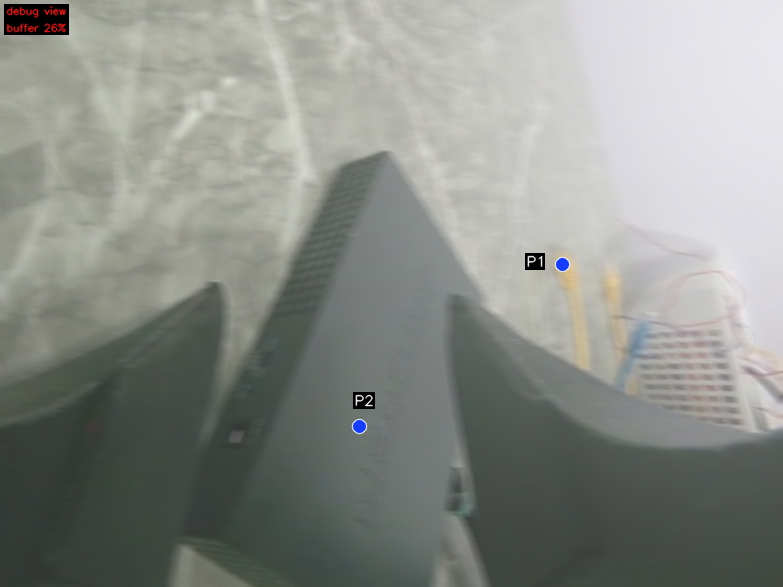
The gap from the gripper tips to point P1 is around 350 mm.
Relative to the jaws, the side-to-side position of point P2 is 7 mm right.
